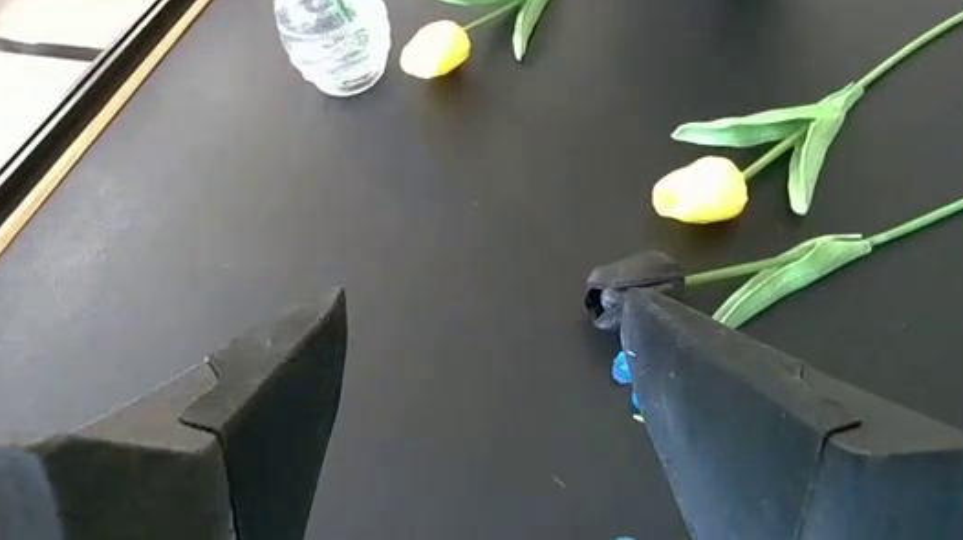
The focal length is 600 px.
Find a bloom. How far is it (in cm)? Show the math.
Location: (436, 52)
Edge pixels: (413, 74), (461, 26)
Size in the image = sqrt((461 - 413)^2 + (74 - 26)^2) = 68 px
True size ≈ 4.5 cm
Distance = focal length * true size / size in the image = 600 * 4.5 / 68 = 39.7 cm
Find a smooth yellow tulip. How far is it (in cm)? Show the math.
Location: (700, 193)
Edge pixels: (654, 189), (746, 189)
Size in the image = 746 - 654 = 92 px
True size ≈ 4.3 cm
Distance = focal length * true size / size in the image = 600 * 4.3 / 92 = 28.0 cm
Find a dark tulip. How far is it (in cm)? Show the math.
Location: (647, 271)
Edge pixels: (586, 308), (676, 262)
Size in the image = sqrt((676 - 586)^2 + (308 - 262)^2) = 101 px
True size ≈ 4.5 cm
Distance = focal length * true size / size in the image = 600 * 4.5 / 101 = 26.7 cm
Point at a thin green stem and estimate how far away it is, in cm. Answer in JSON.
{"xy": [956, 207], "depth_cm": 28.4}
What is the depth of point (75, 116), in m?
0.454
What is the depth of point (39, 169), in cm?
43.1
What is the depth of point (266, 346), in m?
0.079
